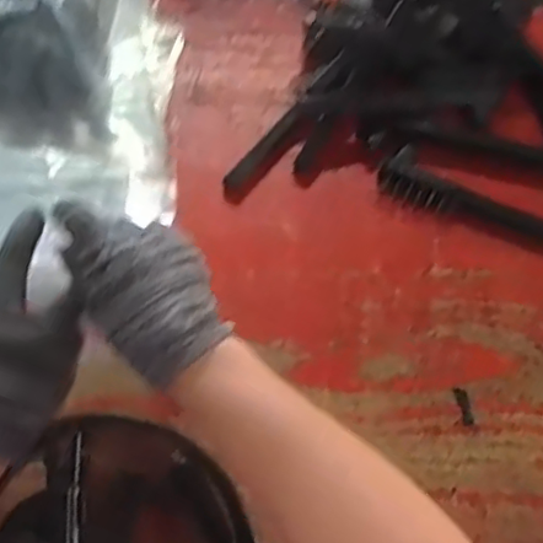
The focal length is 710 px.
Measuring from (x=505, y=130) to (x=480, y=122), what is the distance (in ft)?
0.085

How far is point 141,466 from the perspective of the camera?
1.723ft

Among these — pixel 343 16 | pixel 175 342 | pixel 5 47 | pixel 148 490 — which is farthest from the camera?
pixel 343 16

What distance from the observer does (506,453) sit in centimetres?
56.0

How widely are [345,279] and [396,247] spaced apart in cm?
5.3

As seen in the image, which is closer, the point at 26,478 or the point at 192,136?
the point at 26,478

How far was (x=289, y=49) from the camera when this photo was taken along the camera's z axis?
2.279 ft

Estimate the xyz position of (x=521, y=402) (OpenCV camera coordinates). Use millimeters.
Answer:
(203, 107, 576)

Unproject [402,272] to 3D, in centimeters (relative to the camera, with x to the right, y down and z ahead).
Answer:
(11.2, 0.1, 61.4)

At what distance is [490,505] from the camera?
1.778 feet

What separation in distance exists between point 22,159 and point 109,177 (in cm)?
9.0

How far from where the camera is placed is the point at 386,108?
657 mm

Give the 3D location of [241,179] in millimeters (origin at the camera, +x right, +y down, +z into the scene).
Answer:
(-27, -79, 633)

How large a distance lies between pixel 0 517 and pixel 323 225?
0.351 metres

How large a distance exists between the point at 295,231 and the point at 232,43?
20.3 centimetres

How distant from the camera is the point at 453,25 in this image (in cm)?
67.6

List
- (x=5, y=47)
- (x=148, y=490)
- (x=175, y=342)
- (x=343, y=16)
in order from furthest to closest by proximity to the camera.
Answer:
(x=343, y=16) > (x=5, y=47) > (x=148, y=490) > (x=175, y=342)

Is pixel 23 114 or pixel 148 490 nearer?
pixel 148 490

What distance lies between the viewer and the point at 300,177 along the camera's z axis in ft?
2.109

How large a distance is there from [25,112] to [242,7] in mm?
237

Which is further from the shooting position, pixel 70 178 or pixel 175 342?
pixel 70 178

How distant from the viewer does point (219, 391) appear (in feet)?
1.323

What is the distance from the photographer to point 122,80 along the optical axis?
659 millimetres
